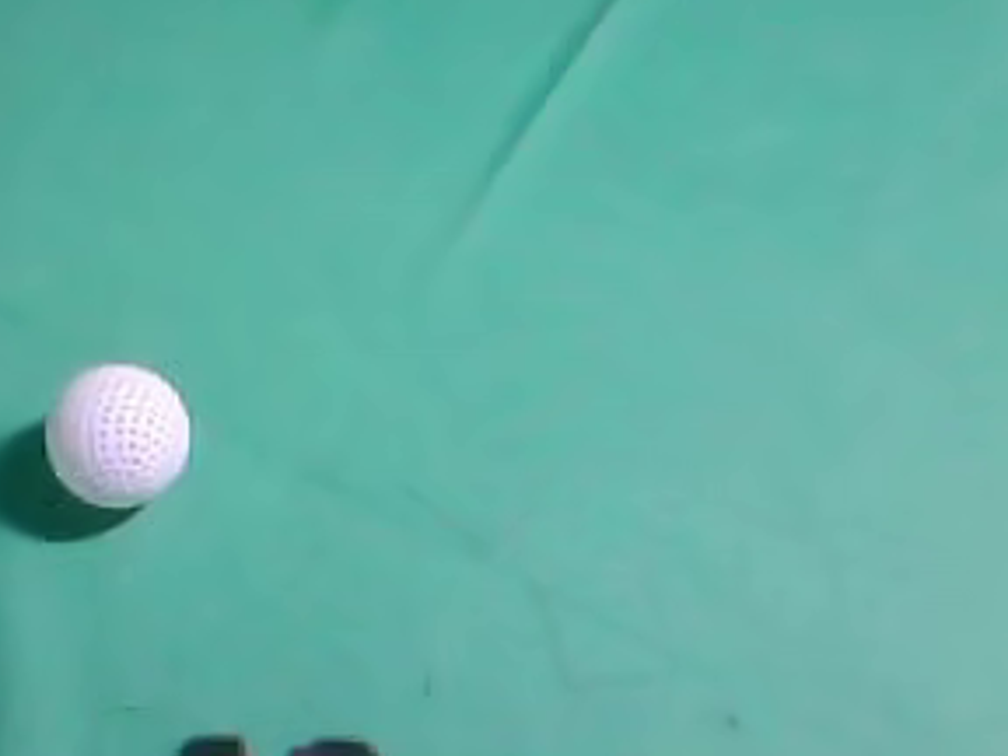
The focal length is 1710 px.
Is the ball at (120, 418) narrow enough to grasp if the fingers open to 2 centimeters?

no

Would the ball have to shift to the right or to the left to be centred horizontally in the shot?

right

